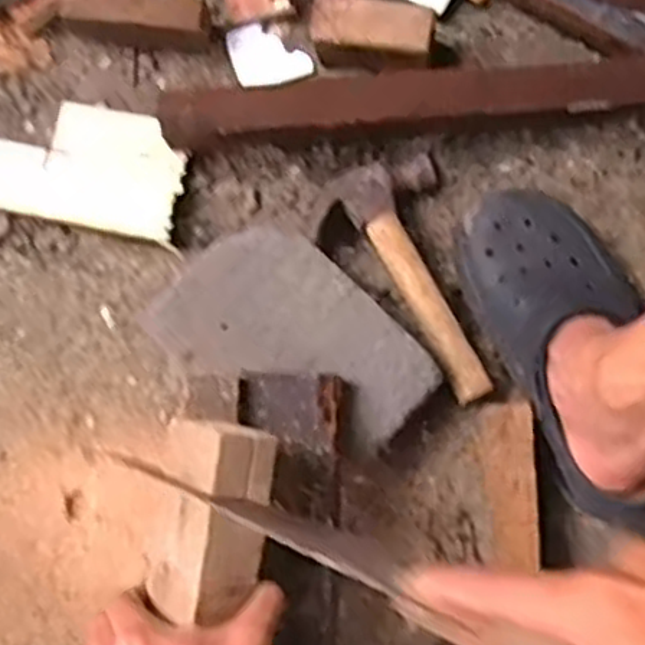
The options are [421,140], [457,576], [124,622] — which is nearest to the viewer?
[457,576]

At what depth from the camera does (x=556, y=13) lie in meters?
0.77

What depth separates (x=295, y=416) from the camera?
0.64 metres

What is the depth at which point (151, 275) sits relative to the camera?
30.92 inches

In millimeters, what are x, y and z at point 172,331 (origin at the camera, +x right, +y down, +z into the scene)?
(-110, 7, 699)

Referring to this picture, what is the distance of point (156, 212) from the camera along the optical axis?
0.78m

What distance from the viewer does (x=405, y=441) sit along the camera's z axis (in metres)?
0.75

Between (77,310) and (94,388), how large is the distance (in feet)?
0.22

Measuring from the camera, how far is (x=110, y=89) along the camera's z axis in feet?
2.67

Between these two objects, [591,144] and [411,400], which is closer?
[411,400]

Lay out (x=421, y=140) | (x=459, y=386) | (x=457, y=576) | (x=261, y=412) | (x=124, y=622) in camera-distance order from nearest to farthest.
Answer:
(x=457, y=576), (x=124, y=622), (x=261, y=412), (x=459, y=386), (x=421, y=140)

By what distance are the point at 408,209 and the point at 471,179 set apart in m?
0.06

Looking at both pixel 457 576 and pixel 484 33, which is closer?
pixel 457 576

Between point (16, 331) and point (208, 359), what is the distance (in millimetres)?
190

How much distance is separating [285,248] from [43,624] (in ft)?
1.12

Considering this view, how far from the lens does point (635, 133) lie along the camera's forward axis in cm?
77.2

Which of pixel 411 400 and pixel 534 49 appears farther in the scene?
pixel 534 49

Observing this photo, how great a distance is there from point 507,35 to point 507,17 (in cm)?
1.4

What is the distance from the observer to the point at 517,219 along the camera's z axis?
0.73 metres

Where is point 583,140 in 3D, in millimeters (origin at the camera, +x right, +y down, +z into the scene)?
(221, -154, 783)

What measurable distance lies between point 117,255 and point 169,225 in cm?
5.2

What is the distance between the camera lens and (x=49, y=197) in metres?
0.79

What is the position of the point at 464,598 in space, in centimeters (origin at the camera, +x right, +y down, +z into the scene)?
(5.5, 10.6, 36.7)
